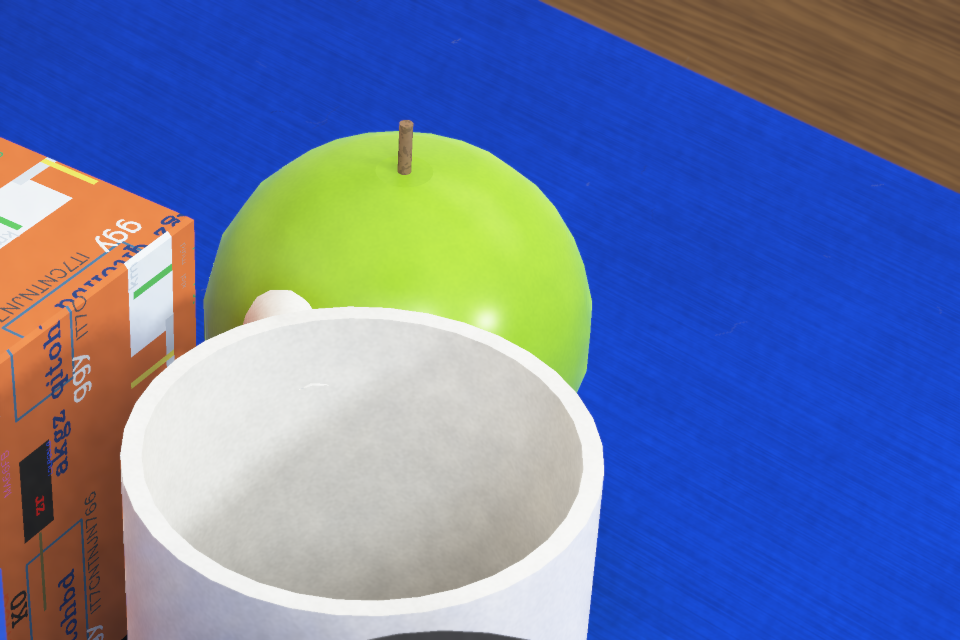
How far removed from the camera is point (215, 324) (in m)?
0.471

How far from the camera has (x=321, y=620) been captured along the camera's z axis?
34.7cm

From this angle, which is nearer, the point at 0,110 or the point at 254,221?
the point at 254,221

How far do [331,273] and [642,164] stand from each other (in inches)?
6.24

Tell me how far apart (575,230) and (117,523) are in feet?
0.533

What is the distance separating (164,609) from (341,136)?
0.250 m

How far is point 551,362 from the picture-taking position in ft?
1.527

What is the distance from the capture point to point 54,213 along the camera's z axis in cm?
42.8

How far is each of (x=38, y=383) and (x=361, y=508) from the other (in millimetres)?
56

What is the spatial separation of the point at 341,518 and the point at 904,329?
17.2cm

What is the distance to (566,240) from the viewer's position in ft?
1.562

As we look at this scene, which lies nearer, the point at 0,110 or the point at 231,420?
the point at 231,420

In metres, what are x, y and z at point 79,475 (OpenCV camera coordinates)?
(-0.066, 0.026, 0.429)

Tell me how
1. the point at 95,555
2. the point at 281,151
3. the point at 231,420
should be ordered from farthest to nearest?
1. the point at 281,151
2. the point at 95,555
3. the point at 231,420

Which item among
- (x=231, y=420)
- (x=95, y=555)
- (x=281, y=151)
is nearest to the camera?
(x=231, y=420)

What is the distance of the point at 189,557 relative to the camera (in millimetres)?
354

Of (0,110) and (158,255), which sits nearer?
(158,255)

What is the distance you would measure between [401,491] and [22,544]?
6.2 centimetres

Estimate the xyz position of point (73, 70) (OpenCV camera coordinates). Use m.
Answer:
(-0.097, -0.059, 0.616)

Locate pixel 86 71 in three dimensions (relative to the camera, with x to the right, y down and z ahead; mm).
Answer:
(-94, -59, 616)

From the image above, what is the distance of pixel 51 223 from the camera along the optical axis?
42.6 centimetres

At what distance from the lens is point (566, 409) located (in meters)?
0.384

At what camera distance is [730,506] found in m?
0.500
